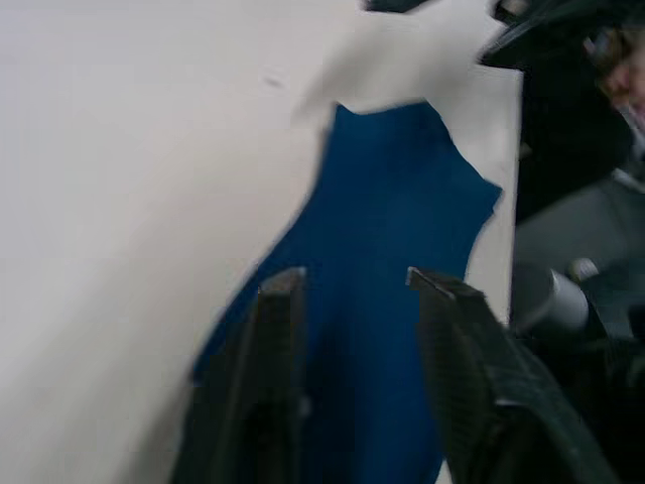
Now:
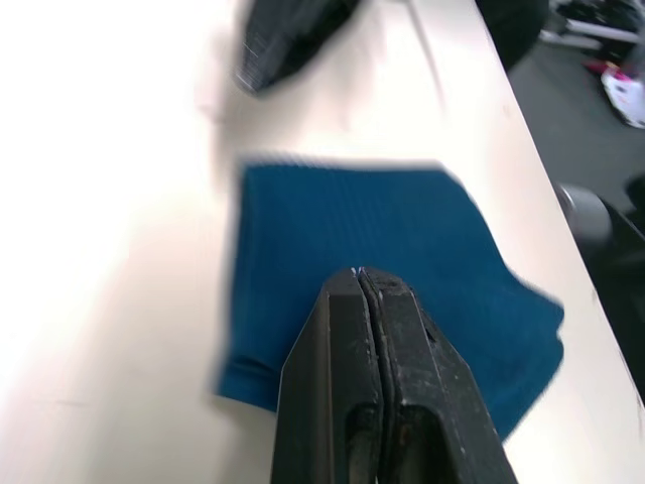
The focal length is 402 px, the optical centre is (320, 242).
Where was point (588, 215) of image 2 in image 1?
[565, 303]
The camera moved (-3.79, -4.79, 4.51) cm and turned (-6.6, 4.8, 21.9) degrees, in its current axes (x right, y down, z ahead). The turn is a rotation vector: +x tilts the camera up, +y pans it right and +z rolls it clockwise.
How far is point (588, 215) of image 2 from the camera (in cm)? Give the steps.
Match in image 1: (565, 303)
Lens distortion: small
Corrected for the turn = (565, 303) rotated by (6.6, -4.8, -21.9) degrees = (518, 171)
Disparity in x = 518 - 588 = -70 px
Pixels from centre = 518 - 320 = 198 px
Depth = (focal length * move right - pixels from centre * move ahead) / disparity = (402 * (-3.79) - 198 * 4.51) / (-70) = (-1523.58 - 892.98) / (-70) = -2416.56 / (-70) = 34.5 cm
